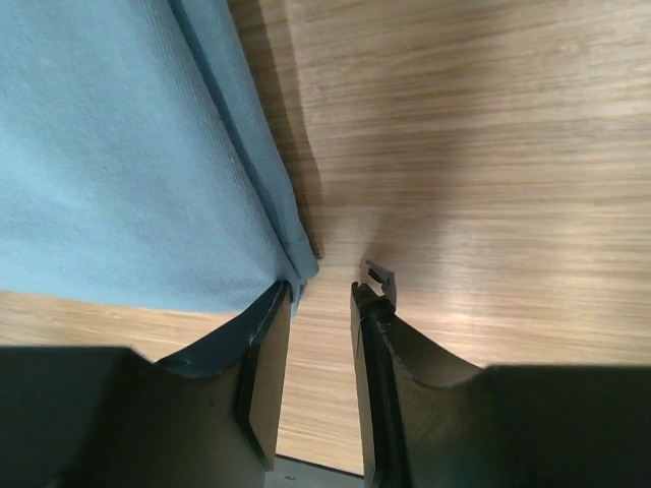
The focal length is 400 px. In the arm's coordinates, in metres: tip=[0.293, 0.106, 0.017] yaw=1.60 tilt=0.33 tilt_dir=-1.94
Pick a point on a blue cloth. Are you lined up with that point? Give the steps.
Blue cloth: pixel (148, 195)
Where the gripper would land: (326, 275)
Offset right in the image ~ -0.052 m
Offset up in the image ~ 0.042 m
Image right, in the arm's axes = (cos(yaw), sin(yaw)) = (cos(1.60), sin(1.60)) = (-0.029, 1.000)
Image up, in the arm's axes = (-sin(yaw), cos(yaw)) = (-1.000, -0.029)
Move = offset right * image right + offset up * image up = -0.052 * (-0.029, 1.000) + 0.042 * (-1.000, -0.029) = (-0.040, -0.053) m
Target = tip + move = (0.293, 0.106) + (-0.040, -0.053) = (0.253, 0.053) m
Length of the move = sqrt((-0.040)**2 + (-0.053)**2) = 0.066 m
Lined up (within 0.02 m)? 0.066 >= 0.02, so no
